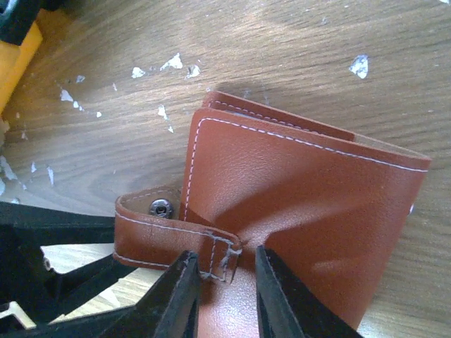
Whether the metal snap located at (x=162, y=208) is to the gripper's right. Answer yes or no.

no

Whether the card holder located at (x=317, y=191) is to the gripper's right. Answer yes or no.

yes

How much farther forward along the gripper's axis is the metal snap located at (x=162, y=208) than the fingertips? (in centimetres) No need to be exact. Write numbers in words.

three centimetres

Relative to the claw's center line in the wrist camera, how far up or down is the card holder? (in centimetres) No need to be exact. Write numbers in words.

three centimetres up

